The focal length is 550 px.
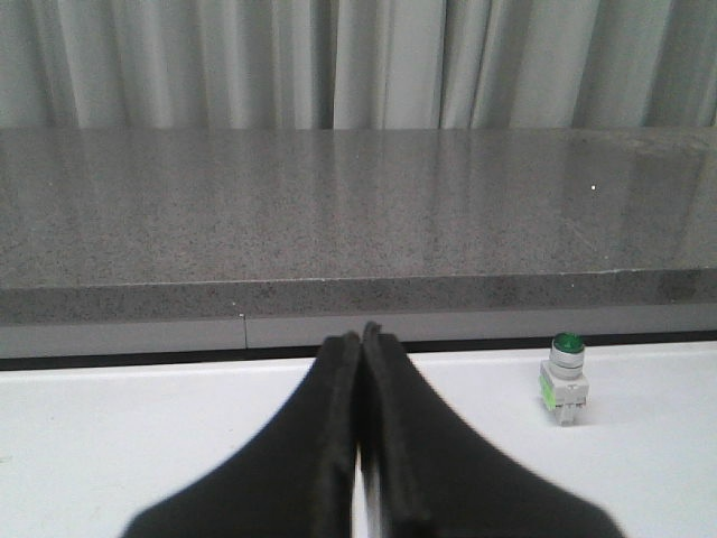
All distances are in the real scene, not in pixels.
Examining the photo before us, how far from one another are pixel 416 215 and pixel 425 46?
525mm

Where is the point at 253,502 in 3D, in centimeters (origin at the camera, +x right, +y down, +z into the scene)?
(-1.2, 2.9, 6.1)

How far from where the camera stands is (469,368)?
56.0 centimetres

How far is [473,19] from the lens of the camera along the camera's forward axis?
41.43 inches

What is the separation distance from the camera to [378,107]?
1156 mm

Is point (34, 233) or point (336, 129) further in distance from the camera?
point (336, 129)

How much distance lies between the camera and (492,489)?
0.210 ft

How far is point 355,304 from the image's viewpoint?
1.781 feet

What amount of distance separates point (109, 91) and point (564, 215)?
35.42 inches

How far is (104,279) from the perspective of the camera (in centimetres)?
52.2

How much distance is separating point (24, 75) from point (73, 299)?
2.512 ft

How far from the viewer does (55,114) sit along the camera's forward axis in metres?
1.11

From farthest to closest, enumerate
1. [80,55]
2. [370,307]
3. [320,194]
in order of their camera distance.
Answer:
[80,55] → [320,194] → [370,307]

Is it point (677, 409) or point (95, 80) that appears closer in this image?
point (677, 409)

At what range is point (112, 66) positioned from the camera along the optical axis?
1.09 meters

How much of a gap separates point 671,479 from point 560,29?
0.95 m

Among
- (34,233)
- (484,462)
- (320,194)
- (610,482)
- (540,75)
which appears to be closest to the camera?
(484,462)

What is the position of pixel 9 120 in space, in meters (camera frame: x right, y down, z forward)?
(-0.686, -0.242, 1.085)

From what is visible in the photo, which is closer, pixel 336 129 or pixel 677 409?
pixel 677 409

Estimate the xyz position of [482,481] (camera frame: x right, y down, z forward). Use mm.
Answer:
(15, 28, 66)

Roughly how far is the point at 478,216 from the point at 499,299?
15.7 centimetres

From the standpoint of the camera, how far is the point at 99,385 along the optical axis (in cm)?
53.0

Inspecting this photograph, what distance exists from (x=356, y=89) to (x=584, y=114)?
51.6 centimetres
